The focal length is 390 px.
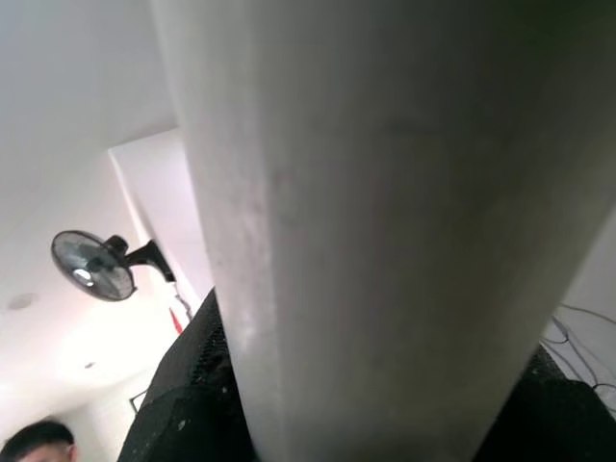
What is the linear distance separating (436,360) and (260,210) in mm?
34

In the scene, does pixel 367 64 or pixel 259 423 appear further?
pixel 259 423

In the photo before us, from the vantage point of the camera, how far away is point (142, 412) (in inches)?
2.38

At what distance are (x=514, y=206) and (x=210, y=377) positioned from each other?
0.051m

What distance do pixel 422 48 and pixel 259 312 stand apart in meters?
0.041

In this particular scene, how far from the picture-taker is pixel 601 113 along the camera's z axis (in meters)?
0.044

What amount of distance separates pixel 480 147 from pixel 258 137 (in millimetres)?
26

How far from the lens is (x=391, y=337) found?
55mm

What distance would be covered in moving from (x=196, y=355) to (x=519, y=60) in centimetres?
6.1

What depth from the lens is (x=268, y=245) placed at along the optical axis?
0.172 feet

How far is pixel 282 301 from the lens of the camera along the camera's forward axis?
5.5 cm

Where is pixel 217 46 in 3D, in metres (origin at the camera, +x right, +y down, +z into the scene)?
(-0.010, -0.021, 0.043)

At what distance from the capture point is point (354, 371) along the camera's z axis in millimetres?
58

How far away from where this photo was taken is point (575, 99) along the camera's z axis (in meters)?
0.043

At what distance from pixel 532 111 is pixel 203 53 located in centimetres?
3.7

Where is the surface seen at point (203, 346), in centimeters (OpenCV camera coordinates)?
(-1.7, 1.9, 6.6)

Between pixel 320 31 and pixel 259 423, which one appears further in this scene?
pixel 259 423

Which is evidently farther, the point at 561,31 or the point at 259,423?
the point at 259,423

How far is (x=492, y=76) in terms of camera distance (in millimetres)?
40

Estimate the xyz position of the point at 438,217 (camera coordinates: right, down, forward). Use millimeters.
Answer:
(16, -2, 47)

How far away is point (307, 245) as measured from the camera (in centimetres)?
5.0
